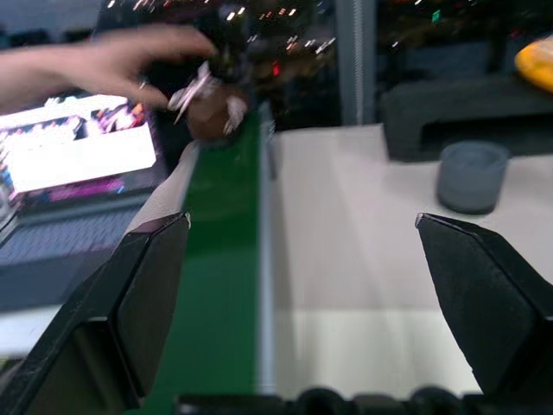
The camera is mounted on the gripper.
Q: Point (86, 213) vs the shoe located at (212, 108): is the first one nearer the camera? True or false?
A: False
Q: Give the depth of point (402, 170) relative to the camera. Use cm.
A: 43.7
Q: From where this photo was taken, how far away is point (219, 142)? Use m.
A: 0.415
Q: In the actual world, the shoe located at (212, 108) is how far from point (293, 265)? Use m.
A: 0.220
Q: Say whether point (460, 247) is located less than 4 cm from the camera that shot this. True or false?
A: False
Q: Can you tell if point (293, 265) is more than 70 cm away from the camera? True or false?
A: False
